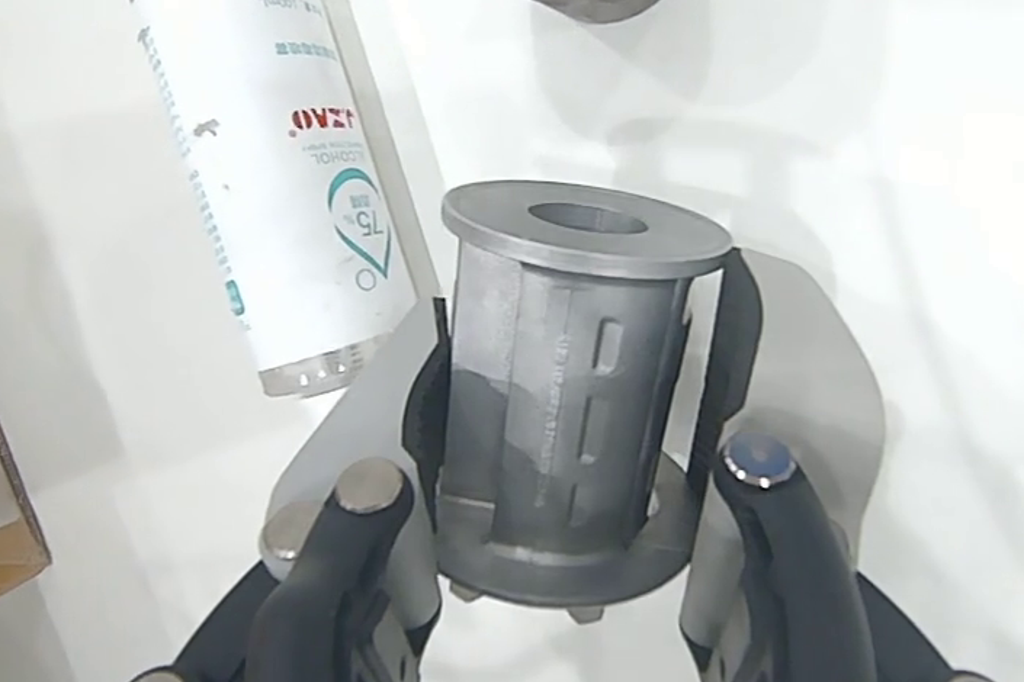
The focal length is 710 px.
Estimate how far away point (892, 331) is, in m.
0.14
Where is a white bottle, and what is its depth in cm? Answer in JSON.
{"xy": [233, 18], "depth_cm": 13.9}
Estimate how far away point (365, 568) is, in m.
0.08
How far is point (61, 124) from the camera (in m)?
0.21
